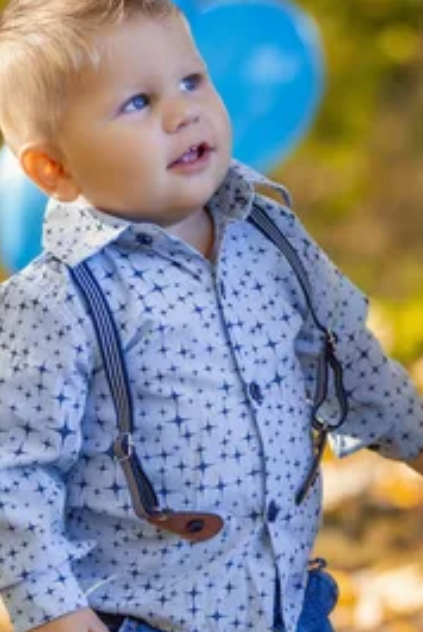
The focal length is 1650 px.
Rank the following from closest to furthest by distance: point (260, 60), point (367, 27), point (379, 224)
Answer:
point (260, 60), point (367, 27), point (379, 224)

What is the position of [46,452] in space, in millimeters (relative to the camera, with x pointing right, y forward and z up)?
(-207, 2067, -171)

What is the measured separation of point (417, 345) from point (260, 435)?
5477mm

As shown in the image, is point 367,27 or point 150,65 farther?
point 367,27

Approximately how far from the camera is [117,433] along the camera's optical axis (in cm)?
210

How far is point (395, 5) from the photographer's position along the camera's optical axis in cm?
1138

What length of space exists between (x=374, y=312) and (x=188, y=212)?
231 inches

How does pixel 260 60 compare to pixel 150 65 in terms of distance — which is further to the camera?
pixel 260 60

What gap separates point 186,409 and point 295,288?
0.94 ft

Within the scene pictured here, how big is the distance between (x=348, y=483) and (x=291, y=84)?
62.9 inches

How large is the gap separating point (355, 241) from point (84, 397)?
40.2 feet

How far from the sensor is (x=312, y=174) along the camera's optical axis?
14.9 m

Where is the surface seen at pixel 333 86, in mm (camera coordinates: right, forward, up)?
(847, 11533, 1585)

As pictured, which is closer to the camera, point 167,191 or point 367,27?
point 167,191

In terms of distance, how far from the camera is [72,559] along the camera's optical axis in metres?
2.12

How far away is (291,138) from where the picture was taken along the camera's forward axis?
522cm

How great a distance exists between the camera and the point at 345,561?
5136 mm

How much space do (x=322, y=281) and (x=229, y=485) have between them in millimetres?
351

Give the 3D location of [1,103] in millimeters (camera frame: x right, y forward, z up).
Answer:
(-281, 2225, 284)

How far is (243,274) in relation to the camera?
2251 millimetres

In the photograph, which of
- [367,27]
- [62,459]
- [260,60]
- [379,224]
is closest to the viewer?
[62,459]

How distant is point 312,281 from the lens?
92.1 inches

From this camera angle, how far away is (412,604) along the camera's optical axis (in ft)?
14.9
